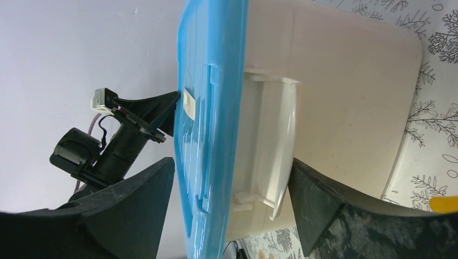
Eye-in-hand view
Operator: How much does the wrist need to advance for the fingertips to be even with the blue lid?
[a] 4.6 cm [b] 2.3 cm
Robot: b
Operator: Does the direction the gripper faces take it within 4 cm of the blue lid?
[a] Yes [b] No
Robot: b
